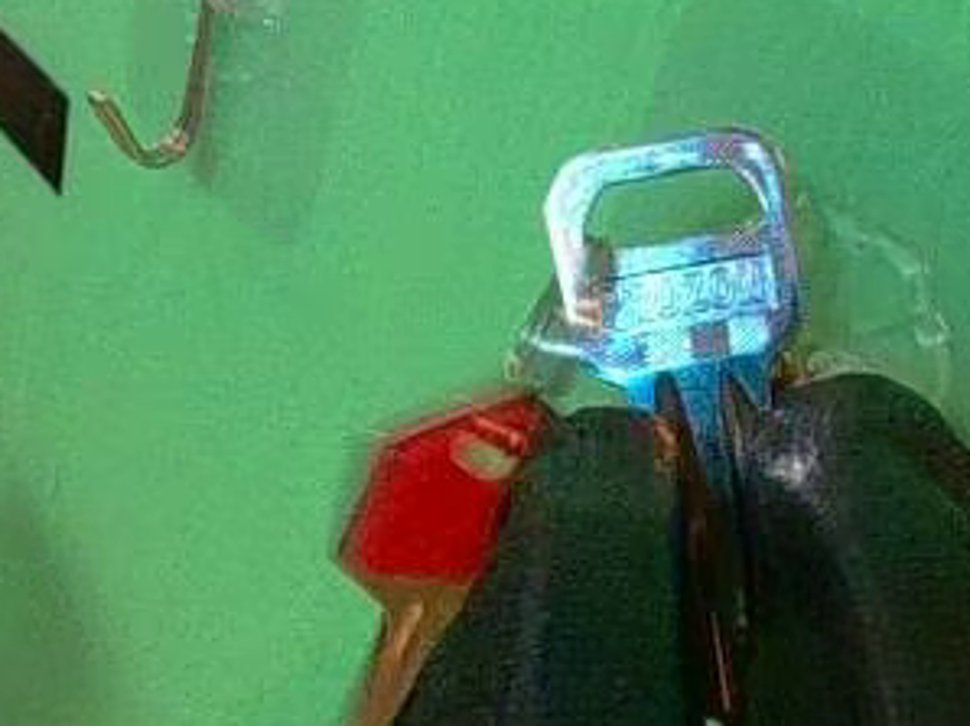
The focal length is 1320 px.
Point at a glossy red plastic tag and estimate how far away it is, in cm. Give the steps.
Pixel: (437, 509)
Edges: (394, 591), (474, 406)
Span in pixels = √((474 - 394)² + (591 - 406)²) = 202 px
Actual span ≈ 1.8 cm
Distance = focal length · actual span / span in pixels = 1320 · 1.8 / 202 = 11.8 cm
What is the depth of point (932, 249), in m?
0.107
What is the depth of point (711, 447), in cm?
10.7
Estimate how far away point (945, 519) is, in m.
0.083
